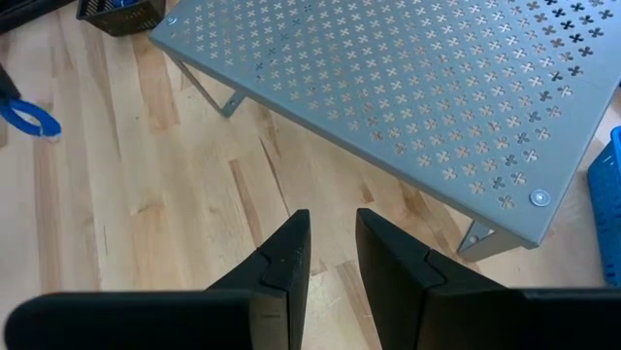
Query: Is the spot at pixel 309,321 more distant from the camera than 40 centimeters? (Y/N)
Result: N.
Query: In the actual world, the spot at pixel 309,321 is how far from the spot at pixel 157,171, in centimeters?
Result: 25.3 centimeters.
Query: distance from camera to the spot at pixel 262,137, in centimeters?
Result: 37.9 centimeters.
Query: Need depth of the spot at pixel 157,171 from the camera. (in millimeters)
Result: 391 millimeters.
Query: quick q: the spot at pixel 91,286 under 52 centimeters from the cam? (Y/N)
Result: Y.
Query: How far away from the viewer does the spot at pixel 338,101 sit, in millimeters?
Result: 216 millimeters.
